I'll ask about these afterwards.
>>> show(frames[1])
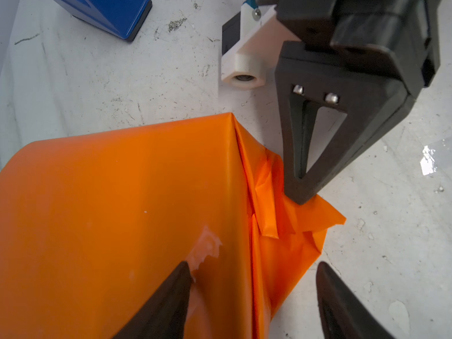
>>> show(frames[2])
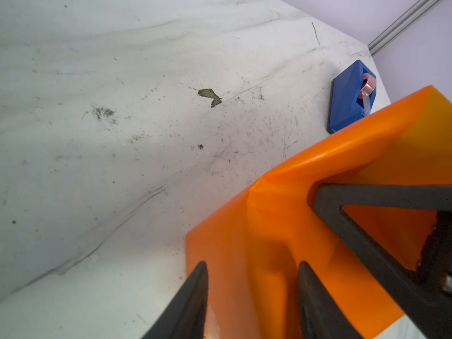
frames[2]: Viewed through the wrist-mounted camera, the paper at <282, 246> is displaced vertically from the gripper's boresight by 7 millimetres up.
